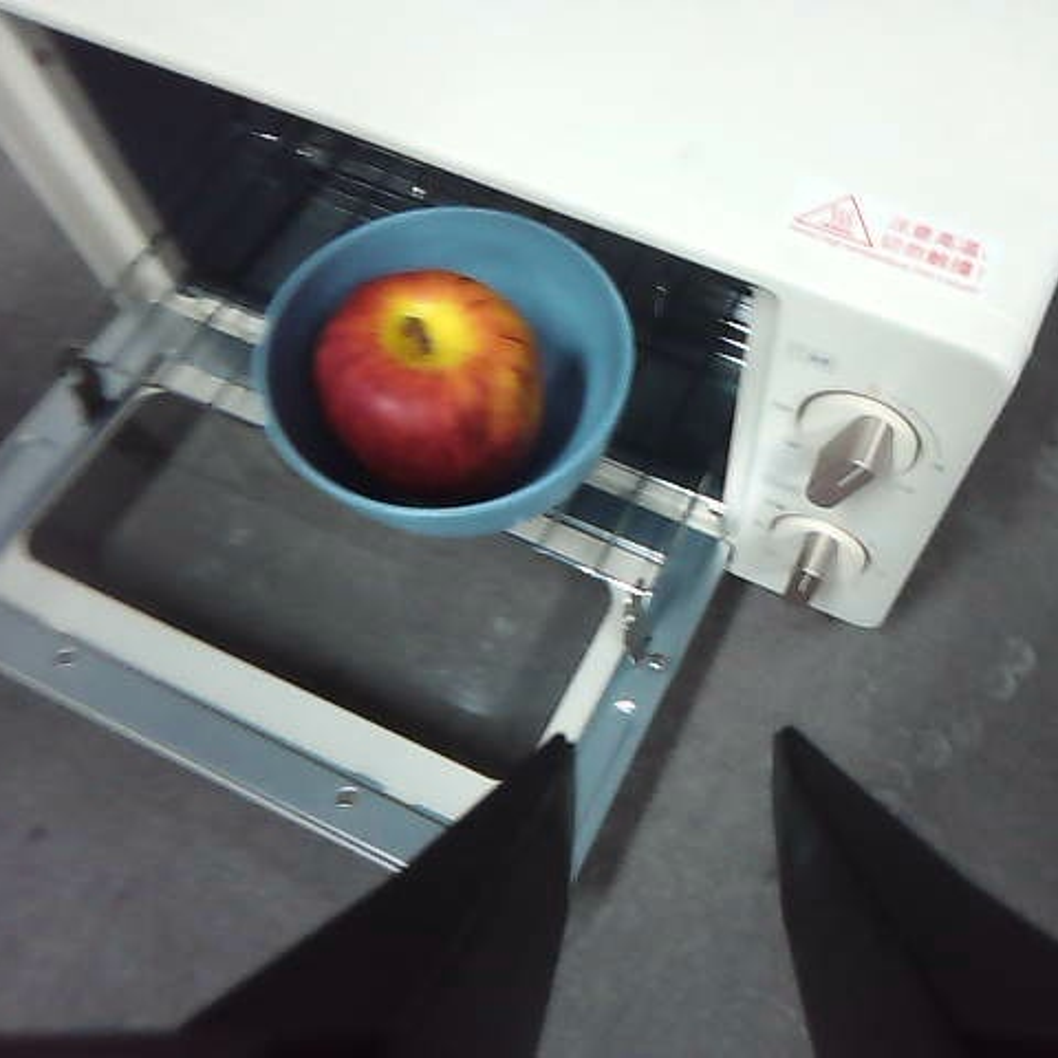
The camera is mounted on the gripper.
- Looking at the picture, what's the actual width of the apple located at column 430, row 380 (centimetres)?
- About 7.2 cm.
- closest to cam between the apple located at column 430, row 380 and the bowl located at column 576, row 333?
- It looks like the apple is nearer.
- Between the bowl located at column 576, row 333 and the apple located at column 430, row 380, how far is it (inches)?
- The distance is about 2.7 in.
